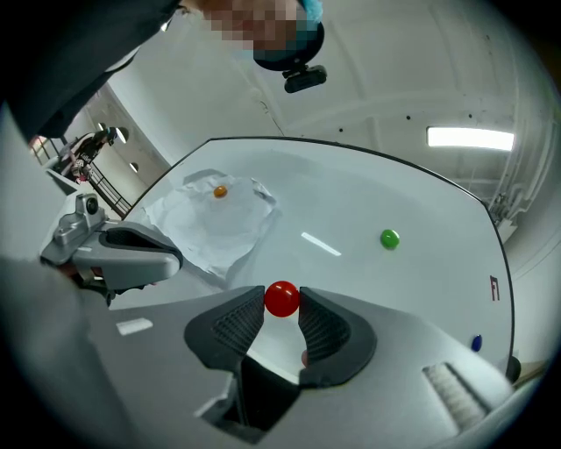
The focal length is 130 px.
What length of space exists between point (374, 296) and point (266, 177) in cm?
29.6

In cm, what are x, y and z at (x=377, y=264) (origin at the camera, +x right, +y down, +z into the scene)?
(13.2, 6.0, 15.6)

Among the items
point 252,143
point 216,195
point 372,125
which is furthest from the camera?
point 372,125

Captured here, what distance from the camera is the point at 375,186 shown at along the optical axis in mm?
241

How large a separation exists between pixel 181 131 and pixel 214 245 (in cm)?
282.7

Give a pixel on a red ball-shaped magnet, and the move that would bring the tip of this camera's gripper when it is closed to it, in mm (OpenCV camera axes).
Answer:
(281, 298), offset (7, 15, 1)

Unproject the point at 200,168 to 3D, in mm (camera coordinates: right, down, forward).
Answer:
(-268, -173, 374)

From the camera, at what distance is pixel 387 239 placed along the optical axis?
0.555ft

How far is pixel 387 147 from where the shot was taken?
1.647 metres

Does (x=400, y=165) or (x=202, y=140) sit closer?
(x=400, y=165)

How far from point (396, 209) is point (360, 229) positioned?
0.099m

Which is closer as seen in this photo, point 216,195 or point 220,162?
point 216,195

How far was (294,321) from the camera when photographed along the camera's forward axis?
12.9cm

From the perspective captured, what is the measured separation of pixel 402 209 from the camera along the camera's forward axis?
0.201 meters

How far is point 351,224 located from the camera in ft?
0.646

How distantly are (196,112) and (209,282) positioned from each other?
2779 millimetres

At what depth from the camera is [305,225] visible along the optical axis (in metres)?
0.206

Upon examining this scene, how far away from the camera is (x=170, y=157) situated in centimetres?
188.7
